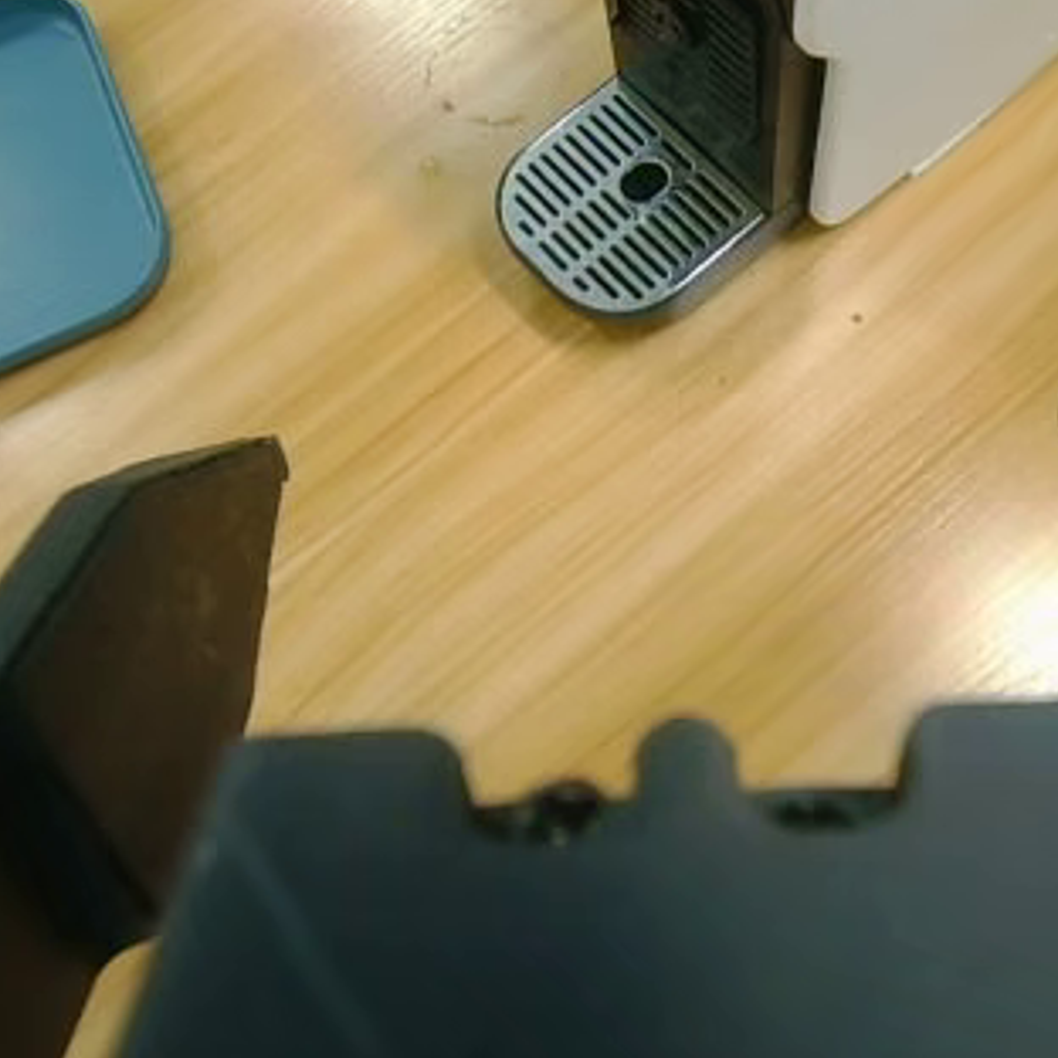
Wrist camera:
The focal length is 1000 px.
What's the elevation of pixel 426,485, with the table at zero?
0.0 centimeters
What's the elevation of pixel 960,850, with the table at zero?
28.5 centimeters
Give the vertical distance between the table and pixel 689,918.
28.7 centimeters
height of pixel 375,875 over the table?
28.6 centimeters
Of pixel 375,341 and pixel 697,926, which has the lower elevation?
pixel 375,341
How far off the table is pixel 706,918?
28.7 centimeters
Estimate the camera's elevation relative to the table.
34.1 centimeters
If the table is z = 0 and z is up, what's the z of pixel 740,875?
28.6 centimeters
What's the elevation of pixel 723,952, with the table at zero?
28.9 centimeters
